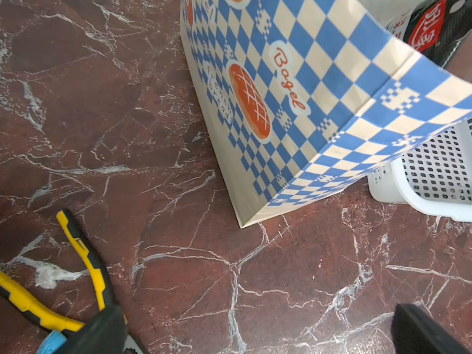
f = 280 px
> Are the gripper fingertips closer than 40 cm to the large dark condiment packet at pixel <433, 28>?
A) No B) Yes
B
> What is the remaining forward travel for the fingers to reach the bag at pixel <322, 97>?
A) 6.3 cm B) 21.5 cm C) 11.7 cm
A
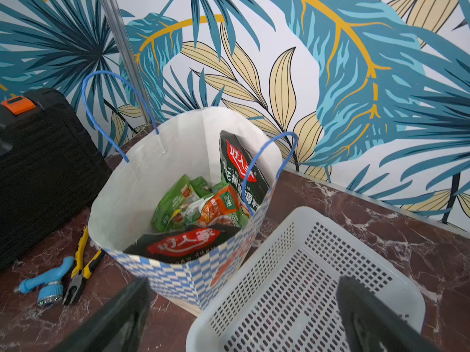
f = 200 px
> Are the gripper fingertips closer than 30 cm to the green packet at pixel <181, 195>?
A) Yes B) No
B
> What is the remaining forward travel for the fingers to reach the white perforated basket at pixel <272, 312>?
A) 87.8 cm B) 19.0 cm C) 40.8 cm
B
